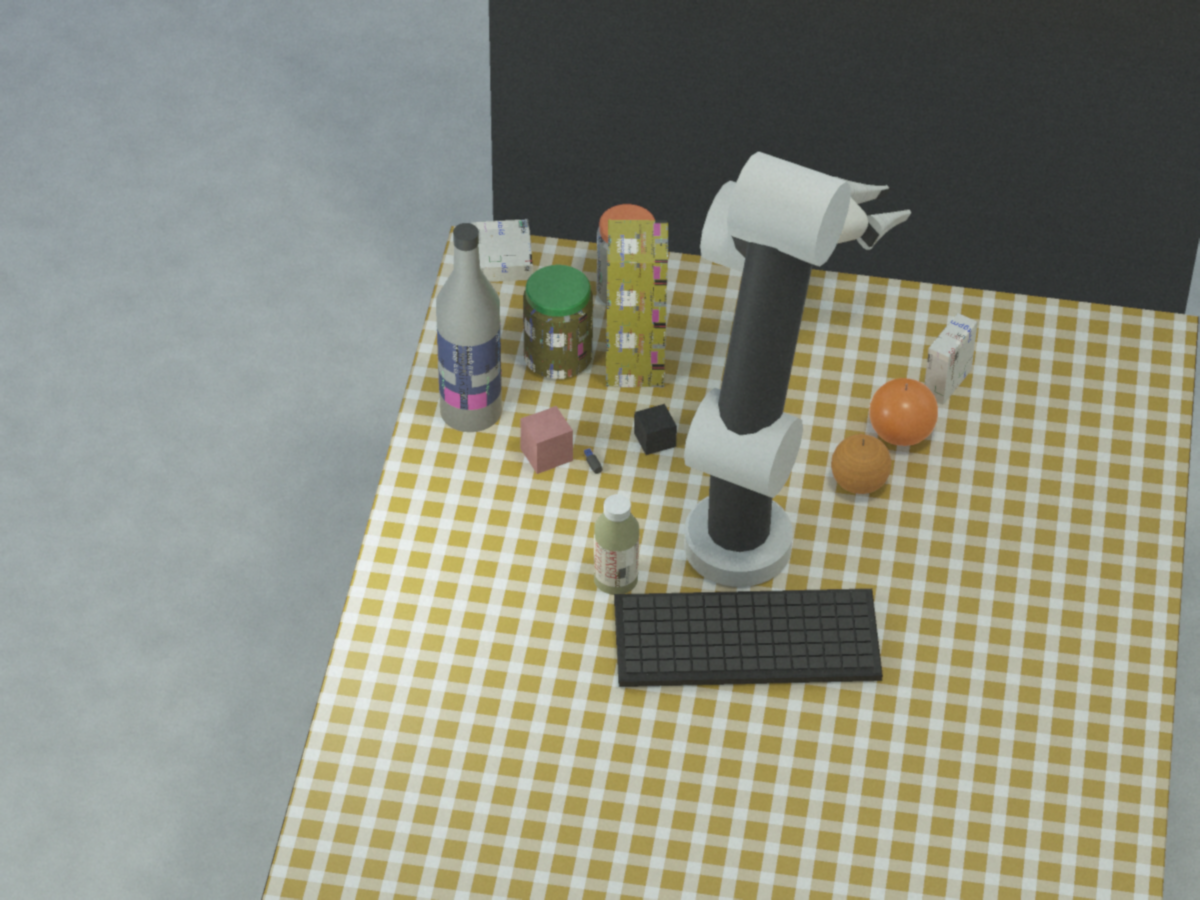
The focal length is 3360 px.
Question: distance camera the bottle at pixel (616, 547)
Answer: ~3.86 m.

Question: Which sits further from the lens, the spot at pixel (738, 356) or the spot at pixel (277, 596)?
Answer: The spot at pixel (277, 596).

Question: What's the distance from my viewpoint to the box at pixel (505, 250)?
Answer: ~4.27 m.

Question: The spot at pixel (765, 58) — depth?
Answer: ~4.47 m.

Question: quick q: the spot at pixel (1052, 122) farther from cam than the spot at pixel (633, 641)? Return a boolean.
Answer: True

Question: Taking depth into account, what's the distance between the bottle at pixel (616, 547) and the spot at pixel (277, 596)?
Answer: ~1.03 m.

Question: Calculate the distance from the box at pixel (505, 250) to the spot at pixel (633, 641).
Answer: ~0.65 m.

